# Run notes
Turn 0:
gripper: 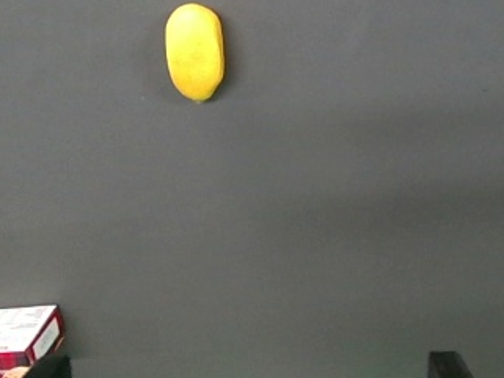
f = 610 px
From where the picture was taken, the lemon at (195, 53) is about 524 mm away.
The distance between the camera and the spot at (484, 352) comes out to 662 mm.
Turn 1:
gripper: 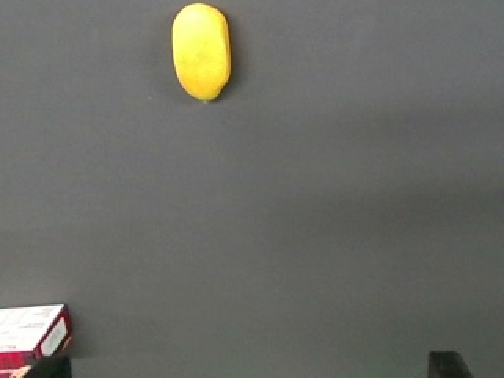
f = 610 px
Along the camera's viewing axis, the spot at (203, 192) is 620 mm out.
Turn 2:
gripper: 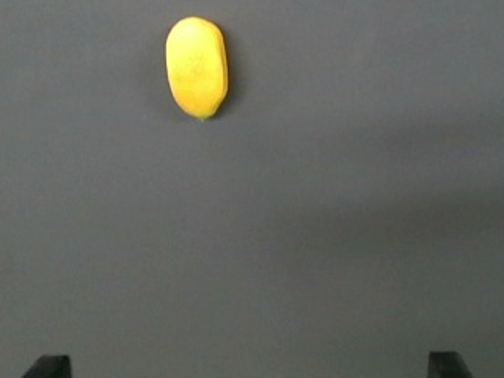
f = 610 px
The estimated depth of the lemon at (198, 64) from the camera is 501 mm.
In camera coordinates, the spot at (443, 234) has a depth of 578 mm.
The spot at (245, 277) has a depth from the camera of 614 mm.
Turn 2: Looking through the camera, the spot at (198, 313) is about 632 mm away.
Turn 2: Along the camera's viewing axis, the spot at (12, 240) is 624 mm out.
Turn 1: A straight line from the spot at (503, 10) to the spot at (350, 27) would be 140 mm long.
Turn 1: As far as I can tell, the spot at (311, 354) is 680 mm from the camera.
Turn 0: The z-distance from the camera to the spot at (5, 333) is 650 mm.
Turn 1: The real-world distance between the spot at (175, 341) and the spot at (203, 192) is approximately 182 mm.
